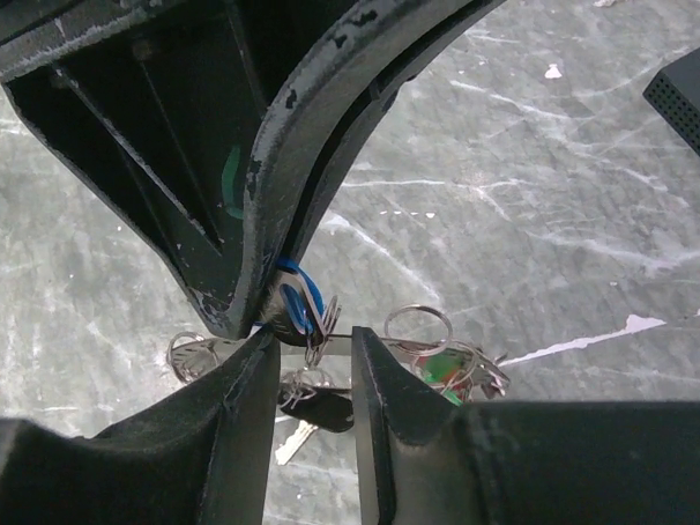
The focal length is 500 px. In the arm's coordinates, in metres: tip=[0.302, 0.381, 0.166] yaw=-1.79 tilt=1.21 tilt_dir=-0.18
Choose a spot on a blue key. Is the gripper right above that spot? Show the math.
Blue key: at (300, 304)
Spot straight below the gripper: (316, 338)
Offset right in the picture ≈ 0.000 m
Offset up in the picture ≈ 0.002 m
Picture right, in the arm's axes = (cos(yaw), sin(yaw)) = (cos(-1.79), sin(-1.79)) = (-0.217, -0.976)
Picture up, in the arm's axes = (-sin(yaw), cos(yaw)) = (0.976, -0.217)
Move = offset right × picture right + offset up × picture up = 0.000 × (-0.217, -0.976) + 0.002 × (0.976, -0.217) = (0.002, 0.000) m
Goal = tip + move = (0.302, 0.381) + (0.002, 0.000) = (0.304, 0.381) m
Distance to move = √(0.002² + 0.000²) = 0.002 m
Lined up (within 0.02 m)? 0.002 < 0.02, so yes
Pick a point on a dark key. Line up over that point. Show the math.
Dark key: at (320, 407)
Spot straight below the gripper: (316, 338)
Offset right in the picture ≈ -0.018 m
Offset up in the picture ≈ -0.009 m
Picture right, in the arm's axes = (cos(yaw), sin(yaw)) = (cos(-1.79), sin(-1.79)) = (-0.217, -0.976)
Picture up, in the arm's axes = (-sin(yaw), cos(yaw)) = (0.976, -0.217)
Move = offset right × picture right + offset up × picture up = -0.018 × (-0.217, -0.976) + (-0.009) × (0.976, -0.217) = (-0.005, 0.020) m
Goal = tip + move = (0.302, 0.381) + (-0.005, 0.020) = (0.297, 0.401) m
Distance to move = √((-0.005)² + 0.020²) = 0.021 m
Lined up already (within 0.02 m)? 0.021 ≥ 0.02, so no
